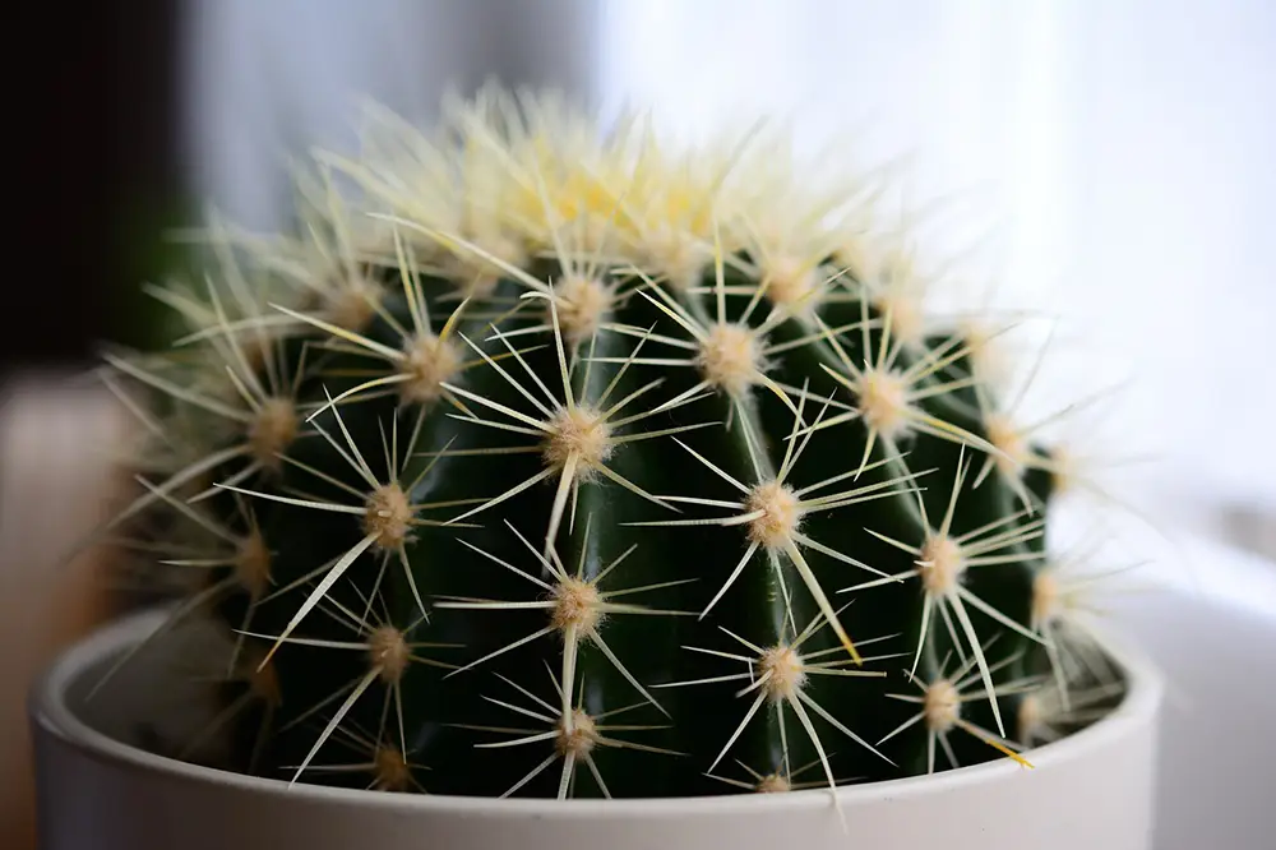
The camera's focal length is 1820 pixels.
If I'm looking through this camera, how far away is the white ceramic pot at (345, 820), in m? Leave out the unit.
0.162
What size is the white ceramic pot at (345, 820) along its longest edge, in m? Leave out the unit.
0.103
